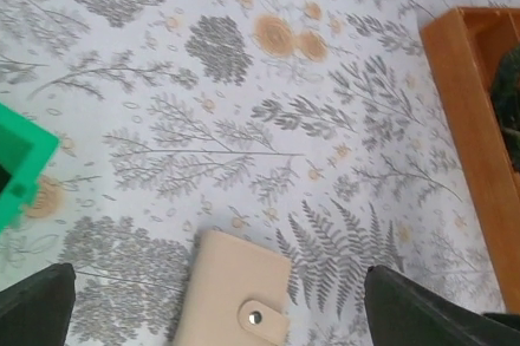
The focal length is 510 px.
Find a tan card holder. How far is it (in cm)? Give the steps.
Pixel: (234, 321)
Opposite edges: (184, 302), (287, 329)
Size in pixels = sqrt((287 - 184)^2 + (329 - 302)^2) = 106 px
Actual size: about 7.8 cm
Depth = focal length * actual size / size in pixels = 510 * 7.8 / 106 = 37.5 cm
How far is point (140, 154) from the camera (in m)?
0.37
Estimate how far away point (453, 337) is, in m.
0.09
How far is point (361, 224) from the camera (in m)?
0.45
